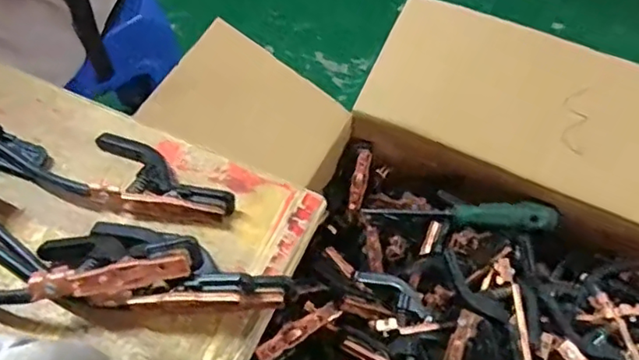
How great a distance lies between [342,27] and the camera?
205.6 centimetres

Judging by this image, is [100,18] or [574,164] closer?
[574,164]

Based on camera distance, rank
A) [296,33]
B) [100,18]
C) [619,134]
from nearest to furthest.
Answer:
1. [619,134]
2. [100,18]
3. [296,33]

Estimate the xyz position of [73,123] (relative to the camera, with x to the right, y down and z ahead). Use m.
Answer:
(-0.196, -0.045, 0.445)

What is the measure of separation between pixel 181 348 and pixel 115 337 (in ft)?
0.144

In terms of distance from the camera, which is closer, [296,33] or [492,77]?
[492,77]

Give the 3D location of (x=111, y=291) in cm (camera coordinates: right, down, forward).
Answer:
(-12.6, 6.7, 33.9)

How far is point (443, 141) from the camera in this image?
23.68 inches

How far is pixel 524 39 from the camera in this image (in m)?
0.615

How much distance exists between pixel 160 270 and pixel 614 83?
1.618 feet

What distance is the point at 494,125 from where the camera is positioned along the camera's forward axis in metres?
0.611

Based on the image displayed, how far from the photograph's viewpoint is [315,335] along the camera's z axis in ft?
1.760

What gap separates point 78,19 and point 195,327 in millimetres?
444

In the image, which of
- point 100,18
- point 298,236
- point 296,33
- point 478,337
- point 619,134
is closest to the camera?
point 298,236

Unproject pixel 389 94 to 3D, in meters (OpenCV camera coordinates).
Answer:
(0.071, -0.088, 0.598)

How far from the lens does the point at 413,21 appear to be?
0.605 metres

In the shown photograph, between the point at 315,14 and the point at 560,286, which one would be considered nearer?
the point at 560,286

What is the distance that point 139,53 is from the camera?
820 mm

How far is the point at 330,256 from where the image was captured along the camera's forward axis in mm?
594

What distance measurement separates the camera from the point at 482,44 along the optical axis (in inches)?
24.26

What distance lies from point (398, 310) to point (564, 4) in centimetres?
140.6

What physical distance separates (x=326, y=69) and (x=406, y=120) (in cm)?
88.2

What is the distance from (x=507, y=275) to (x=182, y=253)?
0.327m
